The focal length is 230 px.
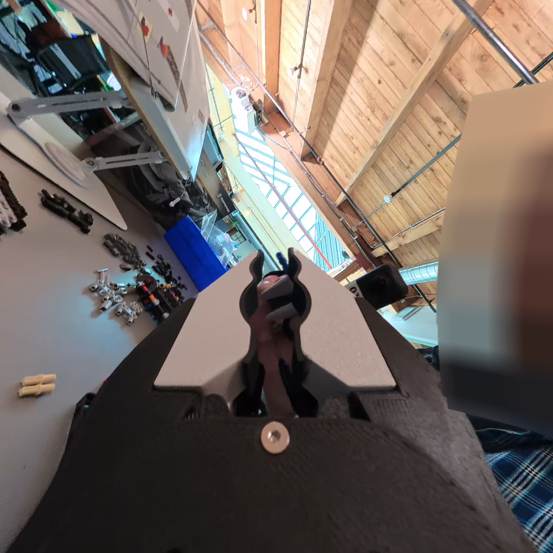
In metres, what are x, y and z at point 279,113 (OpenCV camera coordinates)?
(0.070, -3.430, 4.886)

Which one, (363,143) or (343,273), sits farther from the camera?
(343,273)

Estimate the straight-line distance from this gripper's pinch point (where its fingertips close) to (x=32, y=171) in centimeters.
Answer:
35.1

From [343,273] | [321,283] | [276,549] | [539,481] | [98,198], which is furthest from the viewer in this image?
[343,273]

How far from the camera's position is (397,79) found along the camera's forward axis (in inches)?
99.10

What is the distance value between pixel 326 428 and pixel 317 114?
15.429 ft

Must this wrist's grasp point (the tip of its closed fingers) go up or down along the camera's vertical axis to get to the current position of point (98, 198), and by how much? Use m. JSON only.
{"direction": "up", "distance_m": 0.129}

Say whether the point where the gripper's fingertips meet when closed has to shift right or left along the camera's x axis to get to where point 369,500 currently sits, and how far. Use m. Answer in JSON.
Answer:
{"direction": "right", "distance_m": 0.016}

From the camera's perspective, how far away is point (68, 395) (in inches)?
6.09

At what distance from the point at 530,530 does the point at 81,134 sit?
418.7 centimetres

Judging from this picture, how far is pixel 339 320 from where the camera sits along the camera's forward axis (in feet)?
0.273

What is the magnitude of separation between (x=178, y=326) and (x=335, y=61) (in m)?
4.160

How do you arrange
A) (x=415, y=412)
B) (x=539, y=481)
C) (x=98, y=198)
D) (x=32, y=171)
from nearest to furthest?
(x=415, y=412)
(x=539, y=481)
(x=32, y=171)
(x=98, y=198)

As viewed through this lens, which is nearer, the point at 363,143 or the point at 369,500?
the point at 369,500

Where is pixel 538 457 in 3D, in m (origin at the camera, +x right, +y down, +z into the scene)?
(0.229, 0.158, 0.203)

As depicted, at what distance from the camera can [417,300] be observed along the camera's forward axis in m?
4.159

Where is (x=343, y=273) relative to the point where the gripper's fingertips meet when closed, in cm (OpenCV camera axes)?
(132.2, -5.0, 444.7)

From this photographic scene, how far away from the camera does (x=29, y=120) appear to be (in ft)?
1.175

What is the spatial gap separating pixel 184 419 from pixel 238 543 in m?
0.026

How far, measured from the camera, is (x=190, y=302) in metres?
0.092

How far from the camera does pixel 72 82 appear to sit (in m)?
2.873

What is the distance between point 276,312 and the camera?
211 mm

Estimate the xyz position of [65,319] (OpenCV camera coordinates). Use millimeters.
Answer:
(-174, 36, 191)

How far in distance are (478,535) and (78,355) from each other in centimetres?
23.6

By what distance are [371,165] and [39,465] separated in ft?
13.834

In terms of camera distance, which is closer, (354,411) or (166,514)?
(166,514)

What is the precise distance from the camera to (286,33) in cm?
348.4
